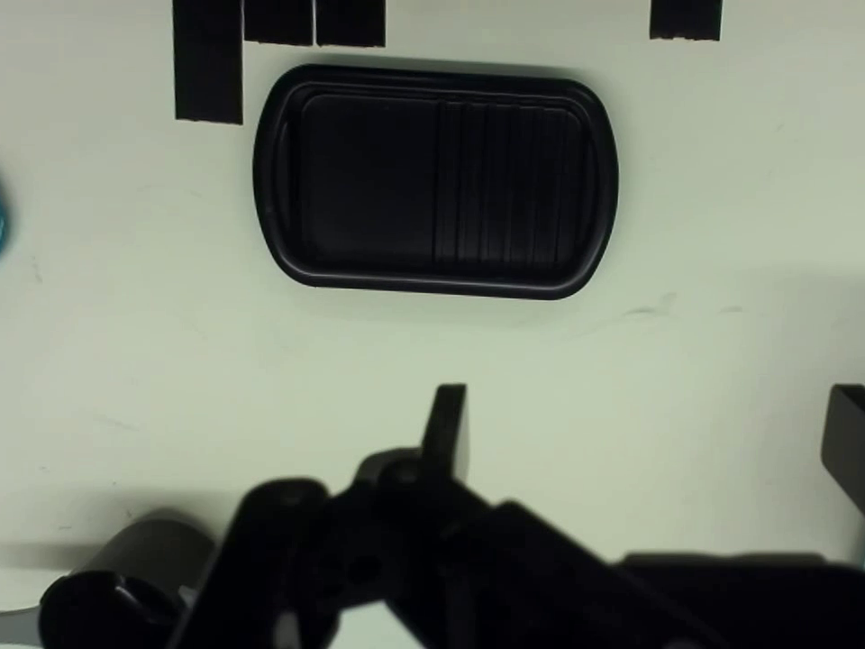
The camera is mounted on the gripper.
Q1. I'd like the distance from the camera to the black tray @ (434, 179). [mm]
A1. 490 mm

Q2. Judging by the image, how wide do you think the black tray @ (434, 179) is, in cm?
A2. 15.4 cm

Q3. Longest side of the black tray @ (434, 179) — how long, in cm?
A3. 25.7 cm

